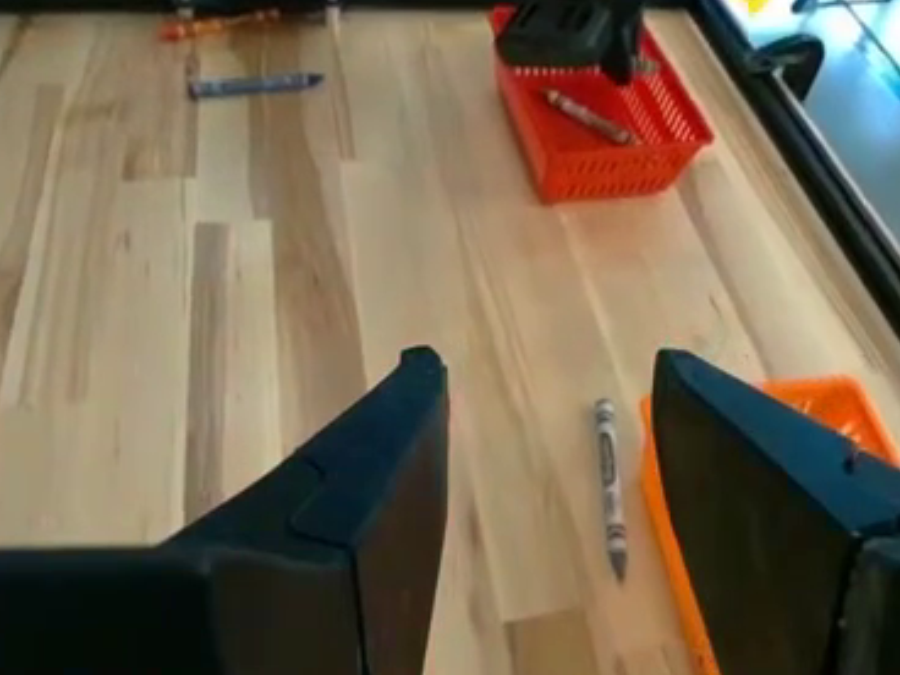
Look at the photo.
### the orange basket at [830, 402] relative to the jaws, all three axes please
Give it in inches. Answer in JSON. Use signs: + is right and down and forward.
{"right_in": 6.0, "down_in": 5.9, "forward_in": 9.3}

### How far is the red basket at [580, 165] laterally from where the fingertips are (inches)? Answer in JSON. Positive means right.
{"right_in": 1.7}

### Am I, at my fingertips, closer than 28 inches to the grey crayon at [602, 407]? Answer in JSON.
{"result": true}

